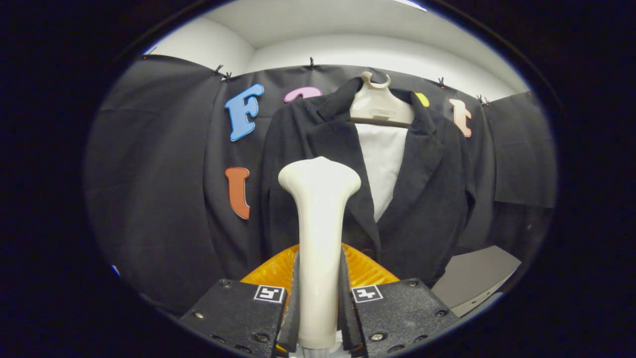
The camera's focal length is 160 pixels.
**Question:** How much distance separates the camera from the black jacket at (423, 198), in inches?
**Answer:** 7.8 in

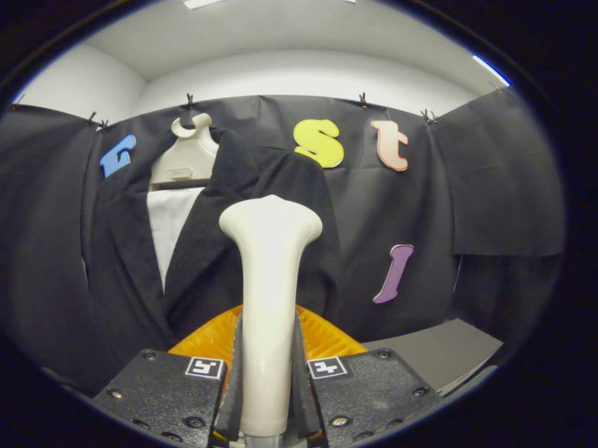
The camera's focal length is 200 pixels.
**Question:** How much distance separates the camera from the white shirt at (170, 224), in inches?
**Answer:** 8.0 in

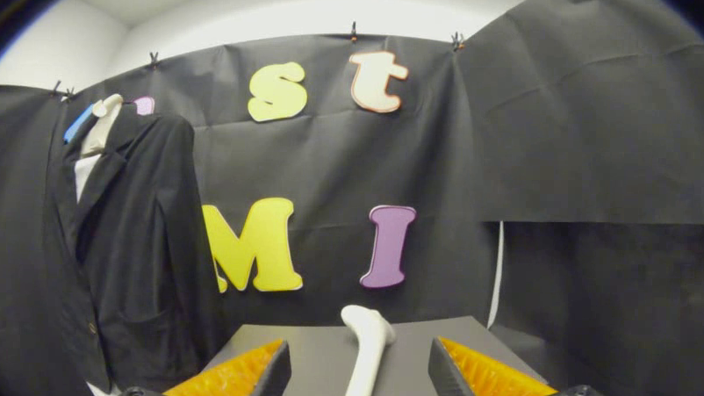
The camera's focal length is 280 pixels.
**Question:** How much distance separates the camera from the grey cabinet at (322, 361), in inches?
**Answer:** 14.8 in

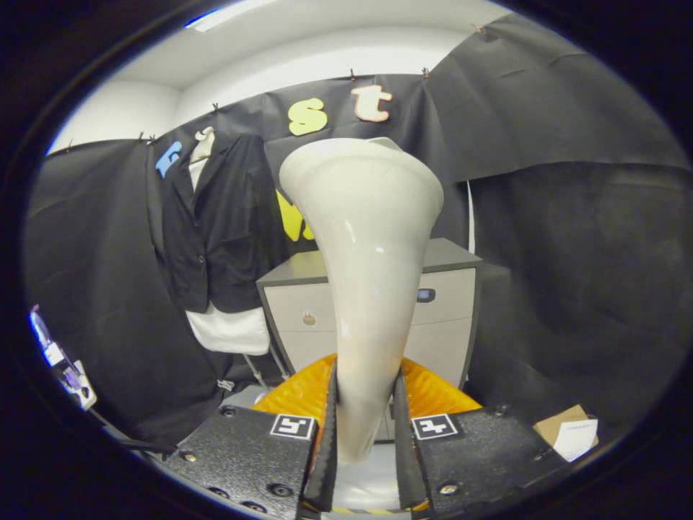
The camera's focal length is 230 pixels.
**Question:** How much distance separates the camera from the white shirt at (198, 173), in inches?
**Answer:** 24.0 in

